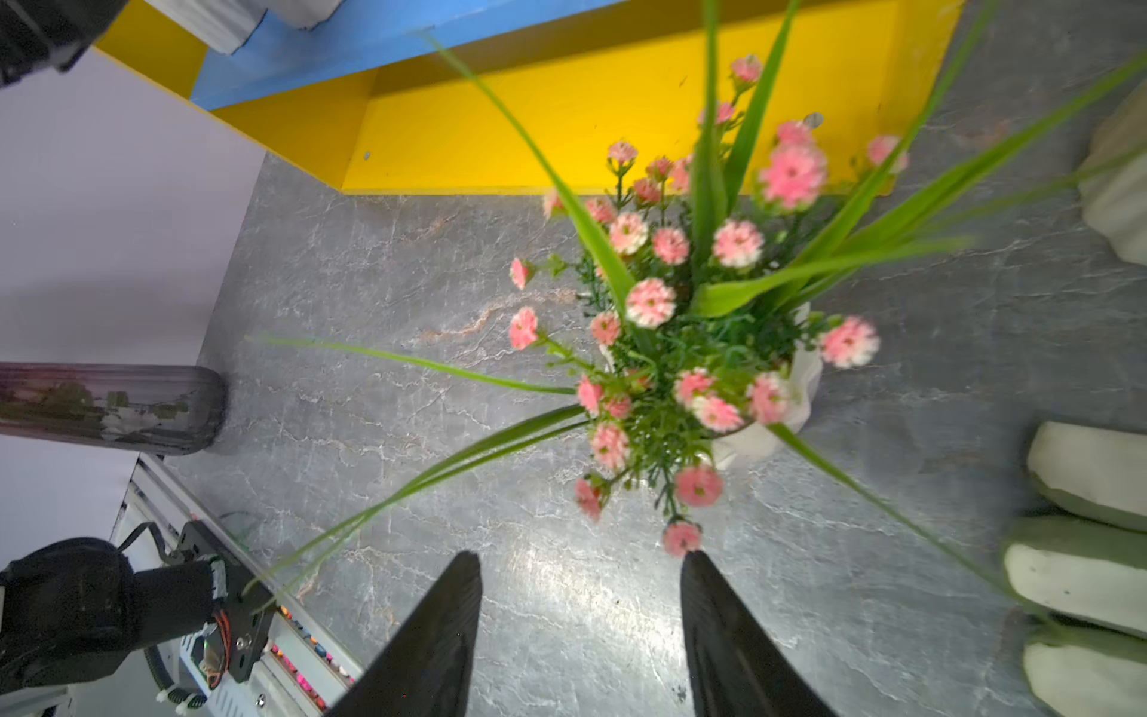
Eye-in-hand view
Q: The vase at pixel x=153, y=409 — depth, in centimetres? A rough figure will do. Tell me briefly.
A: 44 cm, roughly.
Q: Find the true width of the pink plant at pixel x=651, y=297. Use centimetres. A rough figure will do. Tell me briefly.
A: It's about 1 cm across.
